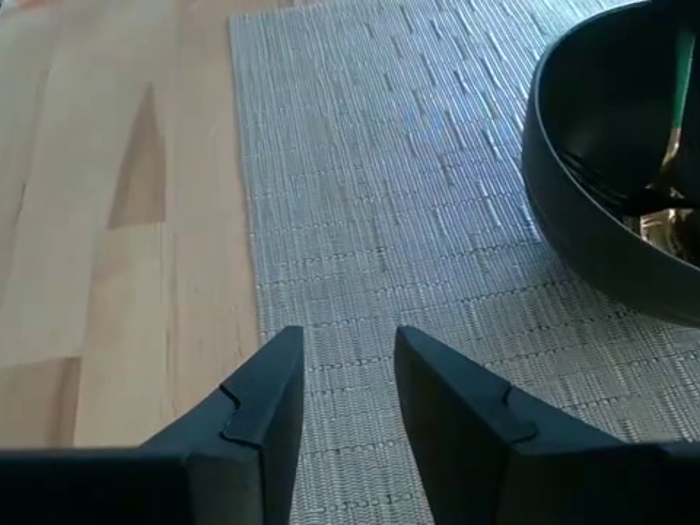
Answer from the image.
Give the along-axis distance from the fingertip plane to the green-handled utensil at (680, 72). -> about 131mm
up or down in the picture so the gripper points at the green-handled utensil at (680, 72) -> up
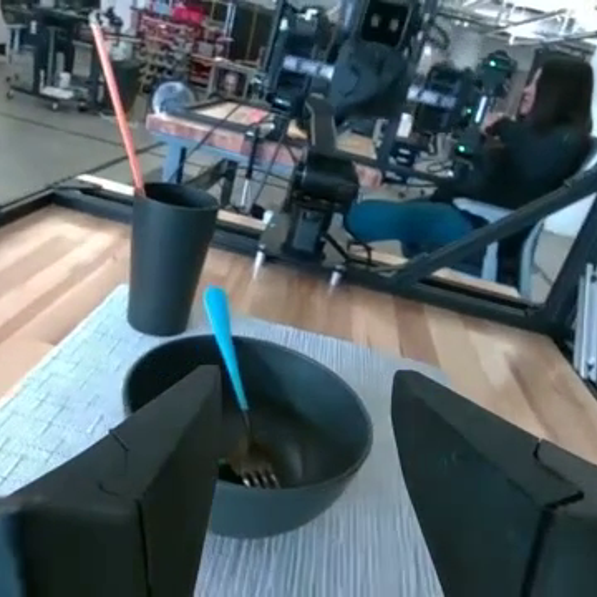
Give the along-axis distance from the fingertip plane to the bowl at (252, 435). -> about 231mm
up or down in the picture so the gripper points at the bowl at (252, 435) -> down
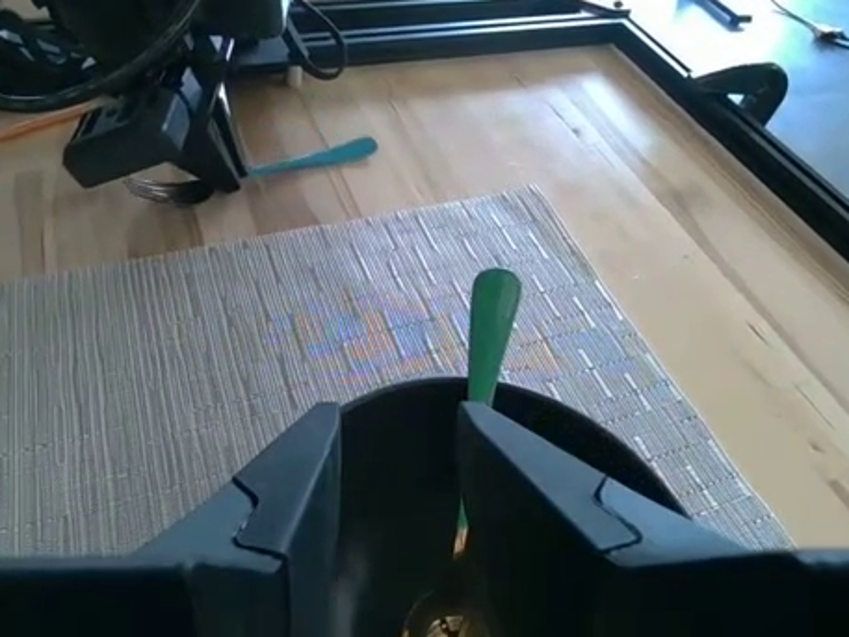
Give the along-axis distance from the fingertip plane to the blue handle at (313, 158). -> about 330mm
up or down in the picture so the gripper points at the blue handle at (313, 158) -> up
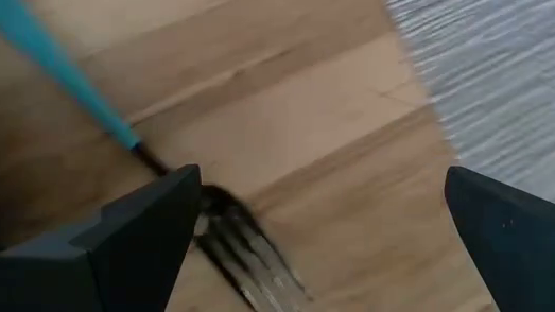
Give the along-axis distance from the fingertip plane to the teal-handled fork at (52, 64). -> about 25mm
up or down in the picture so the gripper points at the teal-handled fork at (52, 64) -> up
